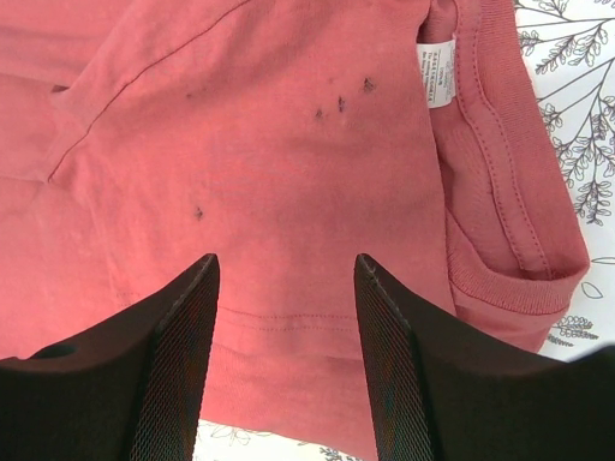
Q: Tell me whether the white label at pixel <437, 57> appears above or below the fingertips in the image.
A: above
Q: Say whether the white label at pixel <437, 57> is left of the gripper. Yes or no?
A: no
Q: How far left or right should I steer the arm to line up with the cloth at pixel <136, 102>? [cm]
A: left by 7.0cm
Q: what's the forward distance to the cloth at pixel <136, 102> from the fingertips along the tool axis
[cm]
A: about 9.4cm
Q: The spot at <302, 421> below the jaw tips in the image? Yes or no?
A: yes
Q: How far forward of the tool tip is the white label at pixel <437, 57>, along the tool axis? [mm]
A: about 71mm
